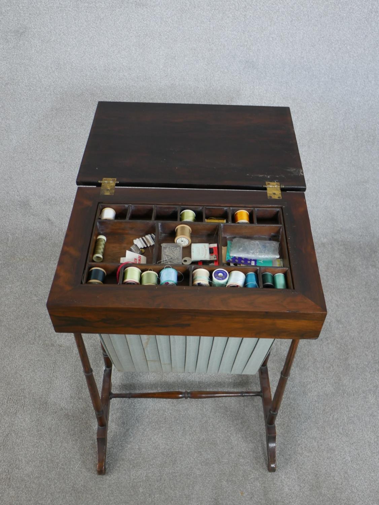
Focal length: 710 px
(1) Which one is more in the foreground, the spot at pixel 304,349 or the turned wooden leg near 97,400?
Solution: the turned wooden leg near 97,400
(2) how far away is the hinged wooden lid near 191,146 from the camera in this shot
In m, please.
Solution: 1.492 metres
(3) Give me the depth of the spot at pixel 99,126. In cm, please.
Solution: 153.3 centimetres
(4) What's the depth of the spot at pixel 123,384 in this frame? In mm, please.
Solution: 1684 millimetres
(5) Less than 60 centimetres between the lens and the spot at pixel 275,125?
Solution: no
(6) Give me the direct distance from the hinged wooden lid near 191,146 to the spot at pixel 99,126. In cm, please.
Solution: 20.8 centimetres
